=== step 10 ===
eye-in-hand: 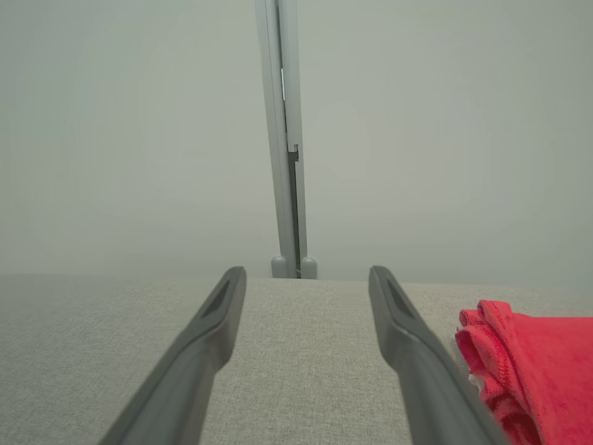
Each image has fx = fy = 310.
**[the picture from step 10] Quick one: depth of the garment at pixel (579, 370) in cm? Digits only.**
16.5

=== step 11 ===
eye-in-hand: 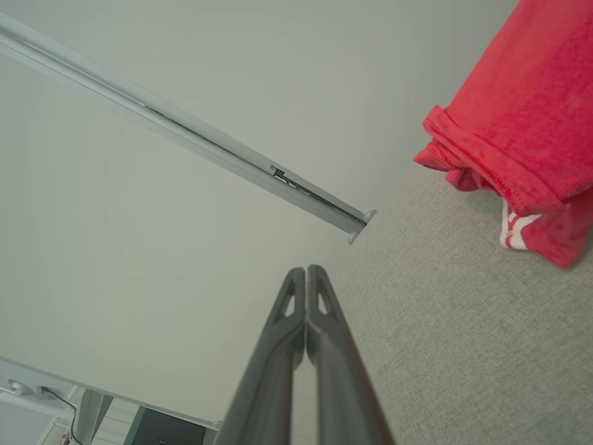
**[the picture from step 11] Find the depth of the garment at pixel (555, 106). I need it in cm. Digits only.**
15.2

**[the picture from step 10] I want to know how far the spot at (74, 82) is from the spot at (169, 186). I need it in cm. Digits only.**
29.8

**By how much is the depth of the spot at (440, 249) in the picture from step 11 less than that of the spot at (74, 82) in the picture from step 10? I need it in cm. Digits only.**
43.0

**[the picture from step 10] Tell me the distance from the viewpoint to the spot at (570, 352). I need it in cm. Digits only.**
17.8

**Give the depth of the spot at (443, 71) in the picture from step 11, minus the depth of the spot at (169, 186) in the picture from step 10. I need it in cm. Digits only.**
-9.8

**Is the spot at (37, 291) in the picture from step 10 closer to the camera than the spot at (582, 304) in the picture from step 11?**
No.

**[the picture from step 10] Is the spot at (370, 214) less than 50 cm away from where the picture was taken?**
No.

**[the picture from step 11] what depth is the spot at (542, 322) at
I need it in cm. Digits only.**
15.7

